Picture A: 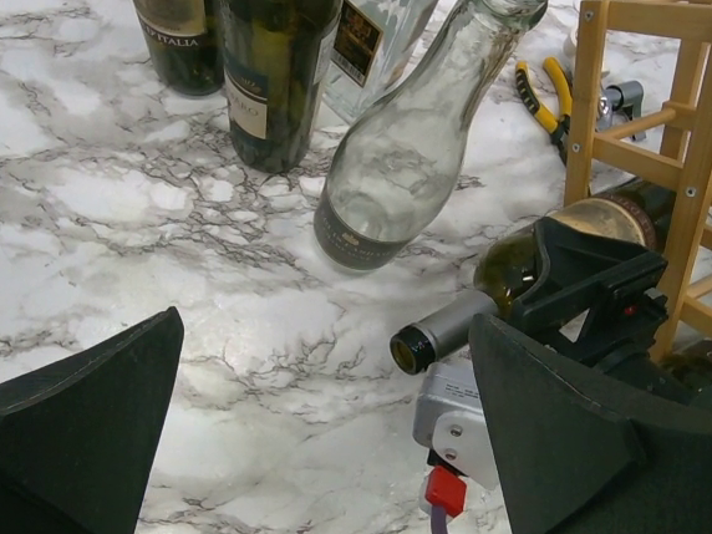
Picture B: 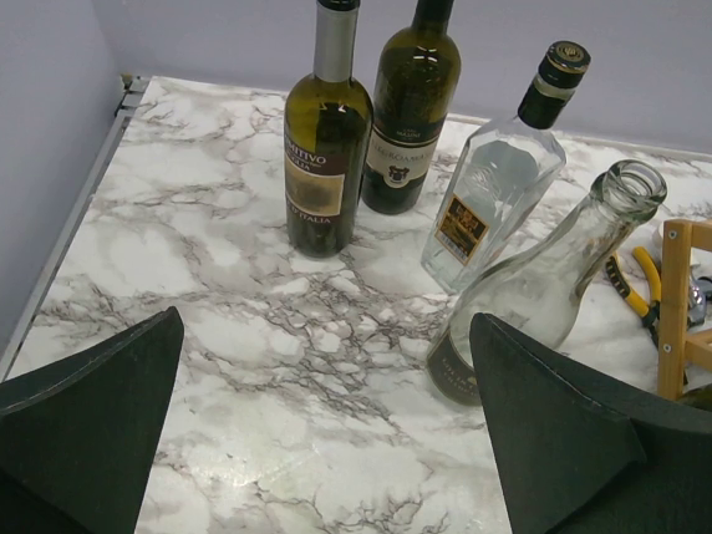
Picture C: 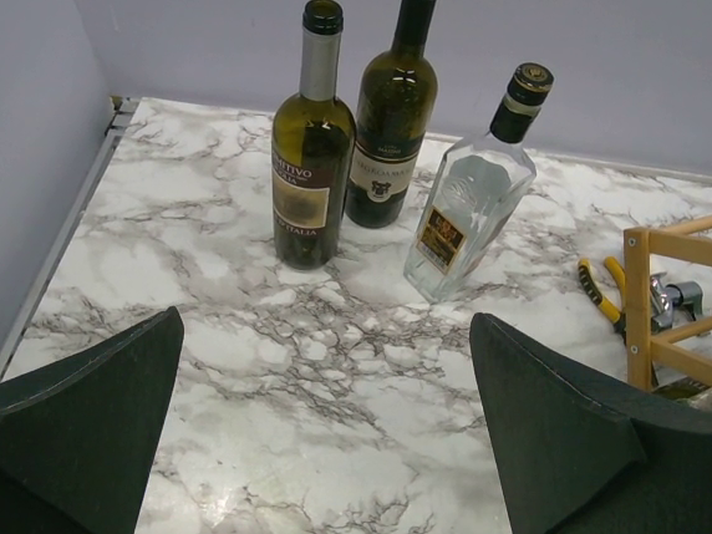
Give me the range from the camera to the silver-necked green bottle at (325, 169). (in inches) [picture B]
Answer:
Looks like 16 inches.
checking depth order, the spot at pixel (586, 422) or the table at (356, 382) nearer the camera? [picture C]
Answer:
The spot at pixel (586, 422), it seems.
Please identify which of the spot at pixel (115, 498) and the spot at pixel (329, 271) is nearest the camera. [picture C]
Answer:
The spot at pixel (115, 498) is closer to the camera.
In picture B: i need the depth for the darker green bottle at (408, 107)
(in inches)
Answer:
17 inches from the camera.
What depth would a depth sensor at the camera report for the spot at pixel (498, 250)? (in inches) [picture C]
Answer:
I'd say 24 inches.
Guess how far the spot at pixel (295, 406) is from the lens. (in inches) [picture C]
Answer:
It's roughly 19 inches from the lens.
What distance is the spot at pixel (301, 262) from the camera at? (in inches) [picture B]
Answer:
Looks like 21 inches.
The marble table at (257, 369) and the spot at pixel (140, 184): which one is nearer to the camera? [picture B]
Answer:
That's the marble table at (257, 369).
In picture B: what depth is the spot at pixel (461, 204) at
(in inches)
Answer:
Estimated at 17 inches.
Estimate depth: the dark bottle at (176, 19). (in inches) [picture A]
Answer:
Maybe 14 inches.
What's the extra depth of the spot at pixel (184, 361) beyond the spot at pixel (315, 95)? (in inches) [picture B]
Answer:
Depth difference is 4 inches.
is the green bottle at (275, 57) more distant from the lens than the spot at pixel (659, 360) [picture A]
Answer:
no
